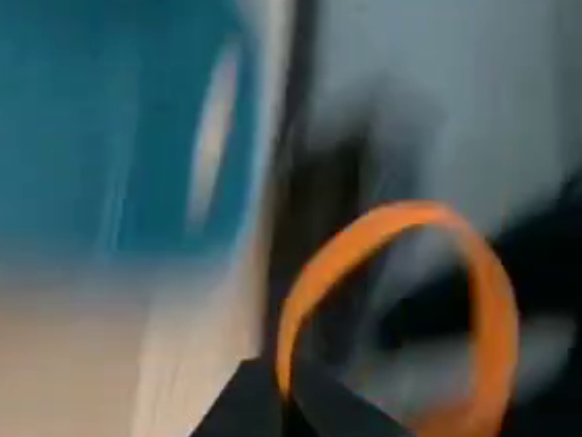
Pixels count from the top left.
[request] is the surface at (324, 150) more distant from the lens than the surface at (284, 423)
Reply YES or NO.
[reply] YES
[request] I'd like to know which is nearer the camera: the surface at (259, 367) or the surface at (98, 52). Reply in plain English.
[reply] Between the surface at (259, 367) and the surface at (98, 52), the one closer to the camera is the surface at (259, 367).
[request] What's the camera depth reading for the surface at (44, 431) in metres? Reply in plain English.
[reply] Relative to the camera, the surface at (44, 431) sits at a depth of 0.179m.
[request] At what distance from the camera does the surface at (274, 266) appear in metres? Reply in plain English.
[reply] The surface at (274, 266) lies at roughly 0.245m from the camera.
